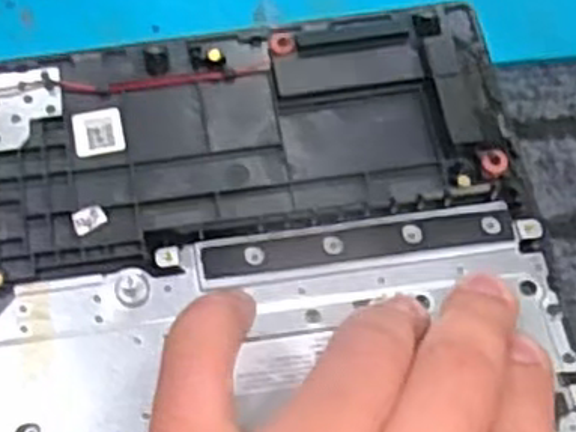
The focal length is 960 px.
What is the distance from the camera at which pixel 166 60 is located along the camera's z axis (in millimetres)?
316

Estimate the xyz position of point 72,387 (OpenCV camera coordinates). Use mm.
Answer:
(-61, 49, 270)

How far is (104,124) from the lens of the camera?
30.7cm

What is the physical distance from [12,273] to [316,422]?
0.116m

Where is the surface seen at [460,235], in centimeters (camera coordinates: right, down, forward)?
(5.2, 0.6, 29.6)

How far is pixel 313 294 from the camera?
0.939 feet

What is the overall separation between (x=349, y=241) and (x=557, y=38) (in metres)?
0.107

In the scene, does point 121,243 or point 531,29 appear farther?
point 531,29

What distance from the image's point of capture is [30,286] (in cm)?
28.1

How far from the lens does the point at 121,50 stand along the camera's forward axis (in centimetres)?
31.8

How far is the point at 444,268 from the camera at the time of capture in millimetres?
292

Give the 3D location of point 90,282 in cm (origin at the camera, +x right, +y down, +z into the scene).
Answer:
(-5.9, 2.0, 28.3)

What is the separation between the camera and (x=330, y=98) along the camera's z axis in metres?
0.314

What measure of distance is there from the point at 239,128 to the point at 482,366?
114 mm

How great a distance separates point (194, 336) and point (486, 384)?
0.070 metres

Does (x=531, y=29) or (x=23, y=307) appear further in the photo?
(x=531, y=29)

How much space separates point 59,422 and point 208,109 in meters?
0.110

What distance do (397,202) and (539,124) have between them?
5.9 centimetres

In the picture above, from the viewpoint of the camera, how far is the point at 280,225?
0.950 ft

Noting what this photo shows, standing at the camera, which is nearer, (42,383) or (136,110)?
(42,383)

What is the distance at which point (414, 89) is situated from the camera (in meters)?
0.316
